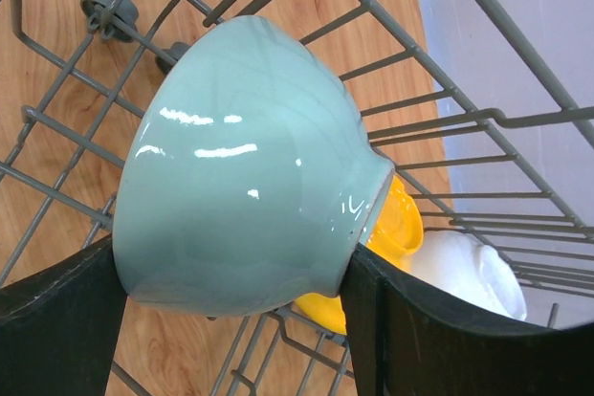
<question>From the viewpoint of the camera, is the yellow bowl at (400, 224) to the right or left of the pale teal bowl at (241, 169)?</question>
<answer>right</answer>
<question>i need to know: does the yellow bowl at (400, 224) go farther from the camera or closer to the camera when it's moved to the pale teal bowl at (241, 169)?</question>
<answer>closer</answer>
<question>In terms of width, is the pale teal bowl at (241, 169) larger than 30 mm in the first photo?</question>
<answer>yes</answer>
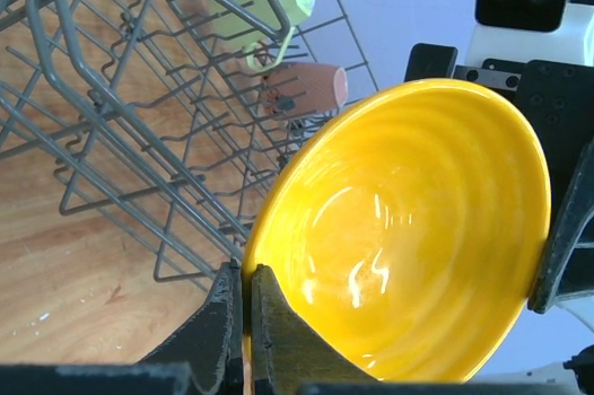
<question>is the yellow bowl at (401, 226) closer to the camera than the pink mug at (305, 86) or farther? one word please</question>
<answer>closer</answer>
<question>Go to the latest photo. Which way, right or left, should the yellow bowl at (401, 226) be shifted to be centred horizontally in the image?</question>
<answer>left</answer>
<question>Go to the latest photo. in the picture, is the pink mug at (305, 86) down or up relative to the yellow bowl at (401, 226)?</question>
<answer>up</answer>
